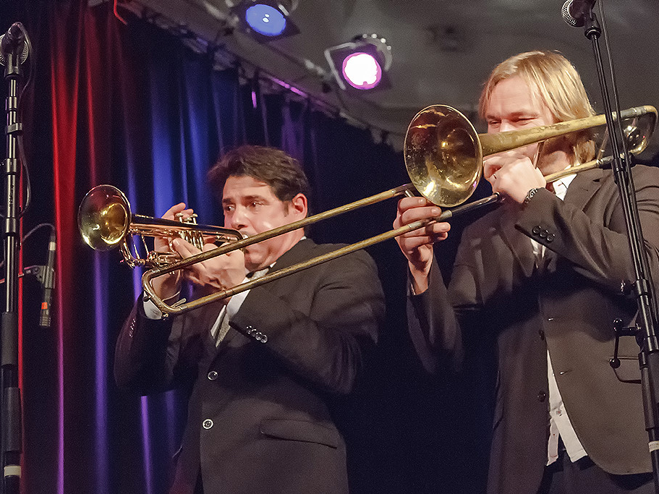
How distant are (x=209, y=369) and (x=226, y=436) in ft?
0.76

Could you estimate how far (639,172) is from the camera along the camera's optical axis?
243cm

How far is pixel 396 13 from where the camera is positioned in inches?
145

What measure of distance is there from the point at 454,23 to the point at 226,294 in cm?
182

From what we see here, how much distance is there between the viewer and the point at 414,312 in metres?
2.56

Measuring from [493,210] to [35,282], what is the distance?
182 centimetres

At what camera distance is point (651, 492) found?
6.66 feet

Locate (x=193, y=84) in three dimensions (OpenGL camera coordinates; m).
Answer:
(-0.62, 0.74, -3.76)

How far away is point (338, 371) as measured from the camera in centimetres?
260

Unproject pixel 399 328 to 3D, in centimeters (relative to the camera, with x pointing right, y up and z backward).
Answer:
(28, -33, -330)

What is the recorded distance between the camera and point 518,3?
11.7 feet

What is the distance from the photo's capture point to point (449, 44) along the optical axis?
145 inches

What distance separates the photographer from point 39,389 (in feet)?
10.5

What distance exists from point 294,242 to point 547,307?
3.51 ft

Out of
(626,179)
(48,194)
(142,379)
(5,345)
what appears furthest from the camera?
(48,194)

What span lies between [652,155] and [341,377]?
156 centimetres

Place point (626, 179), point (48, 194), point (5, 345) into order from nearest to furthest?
point (626, 179) < point (5, 345) < point (48, 194)

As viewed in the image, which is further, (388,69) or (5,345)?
(388,69)

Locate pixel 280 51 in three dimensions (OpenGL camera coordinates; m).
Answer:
(-0.23, 0.90, -3.80)

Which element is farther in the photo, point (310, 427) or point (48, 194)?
point (48, 194)

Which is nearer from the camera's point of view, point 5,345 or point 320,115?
point 5,345

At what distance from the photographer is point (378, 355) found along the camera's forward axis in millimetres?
3288

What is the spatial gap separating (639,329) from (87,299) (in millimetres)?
2249
